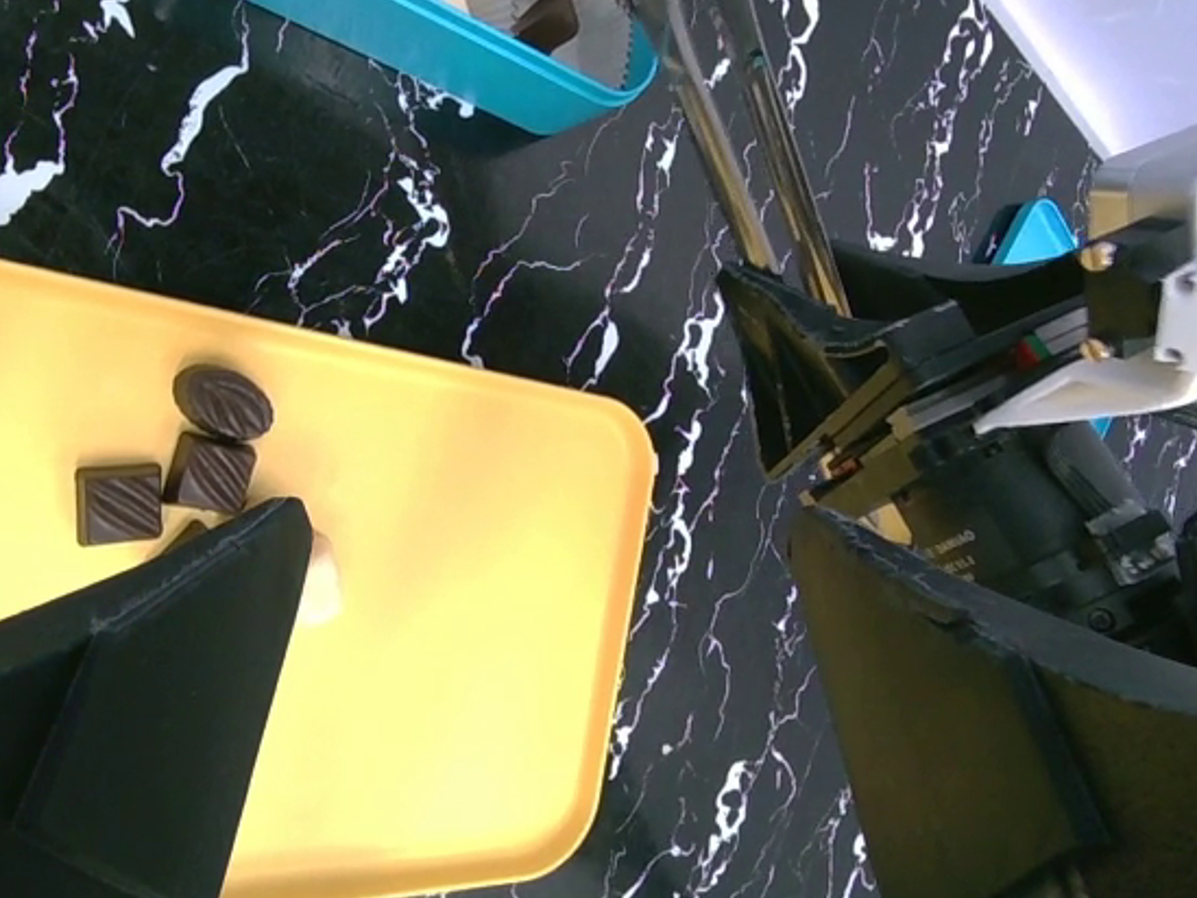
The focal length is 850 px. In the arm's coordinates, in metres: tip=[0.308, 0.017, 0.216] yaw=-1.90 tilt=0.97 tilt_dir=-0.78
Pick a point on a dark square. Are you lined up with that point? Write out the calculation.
Dark square: pixel (210, 476)
Going straight down, the gripper lands at: (265, 449)
Offset right in the image ~ -0.023 m
Offset up in the image ~ -0.008 m
Image right, in the arm's axes = (cos(yaw), sin(yaw)) = (cos(-1.90), sin(-1.90)) = (-0.323, -0.946)
Image up, in the arm's axes = (-sin(yaw), cos(yaw)) = (0.946, -0.323)
Move = offset right * image right + offset up * image up = -0.023 * (-0.323, -0.946) + (-0.008) * (0.946, -0.323) = (0.000, 0.024) m
Target = tip + move = (0.308, 0.017) + (0.000, 0.024) = (0.308, 0.041) m
Length of the move = sqrt(0.000**2 + 0.024**2) = 0.024 m
Lined up (within 0.02 m)? 0.024 >= 0.02, so no
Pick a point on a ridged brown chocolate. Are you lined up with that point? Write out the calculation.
Ridged brown chocolate: pixel (219, 399)
Going straight down, the gripper lands at: (265, 449)
Offset right in the image ~ -0.019 m
Offset up in the image ~ 0.019 m
Image right, in the arm's axes = (cos(yaw), sin(yaw)) = (cos(-1.90), sin(-1.90)) = (-0.323, -0.946)
Image up, in the arm's axes = (-sin(yaw), cos(yaw)) = (0.946, -0.323)
Move = offset right * image right + offset up * image up = -0.019 * (-0.323, -0.946) + 0.019 * (0.946, -0.323) = (0.024, 0.012) m
Target = tip + move = (0.308, 0.017) + (0.024, 0.012) = (0.332, 0.029) m
Length of the move = sqrt(0.024**2 + 0.012**2) = 0.027 m
Lined up (within 0.02 m)? 0.027 >= 0.02, so no
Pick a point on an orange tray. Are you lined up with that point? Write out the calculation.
Orange tray: pixel (432, 759)
Going straight down, the gripper lands at: (265, 449)
Offset right in the image ~ 0.070 m
Offset up in the image ~ -0.137 m
Image right, in the arm's axes = (cos(yaw), sin(yaw)) = (cos(-1.90), sin(-1.90)) = (-0.323, -0.946)
Image up, in the arm's axes = (-sin(yaw), cos(yaw)) = (0.946, -0.323)
Move = offset right * image right + offset up * image up = 0.070 * (-0.323, -0.946) + (-0.137) * (0.946, -0.323) = (-0.152, -0.022) m
Target = tip + move = (0.308, 0.017) + (-0.152, -0.022) = (0.156, -0.005) m
Length of the move = sqrt((-0.152)**2 + (-0.022)**2) = 0.154 m
Lined up (within 0.02 m)? 0.154 >= 0.02, so no
